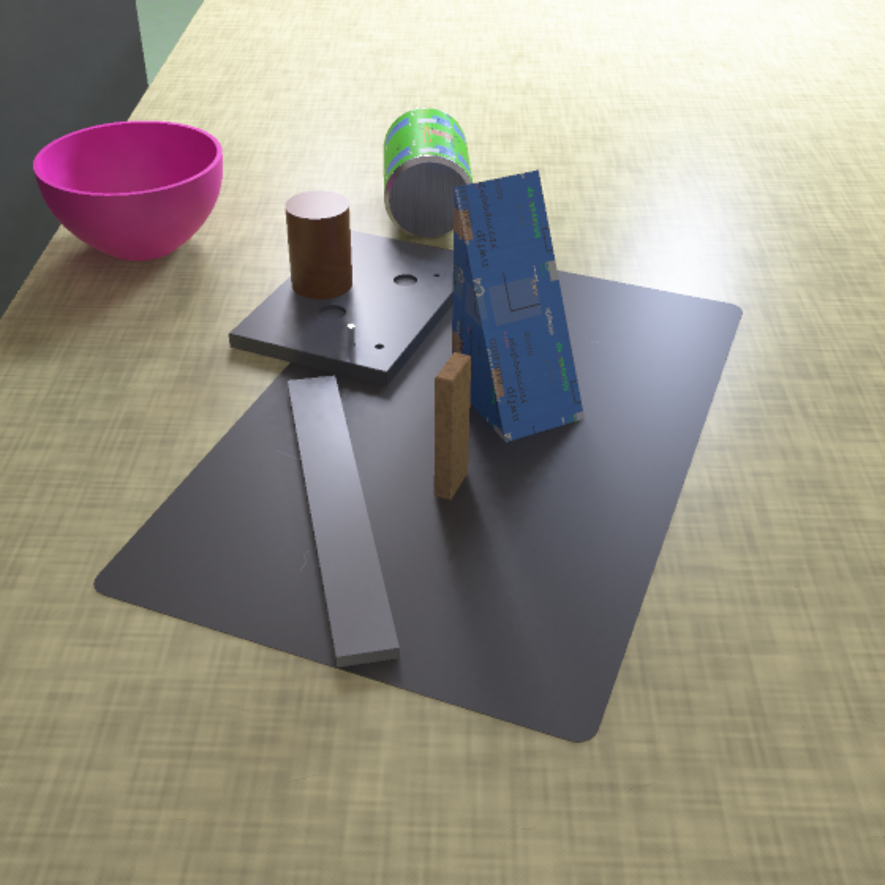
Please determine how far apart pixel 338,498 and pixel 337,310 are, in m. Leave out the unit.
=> 0.214
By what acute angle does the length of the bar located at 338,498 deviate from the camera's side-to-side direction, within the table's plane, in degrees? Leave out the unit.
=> 78
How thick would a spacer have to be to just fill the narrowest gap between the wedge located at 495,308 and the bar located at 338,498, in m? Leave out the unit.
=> 0.079
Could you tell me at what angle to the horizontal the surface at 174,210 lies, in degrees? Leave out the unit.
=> 78
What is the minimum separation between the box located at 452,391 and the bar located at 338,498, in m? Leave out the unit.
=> 0.043
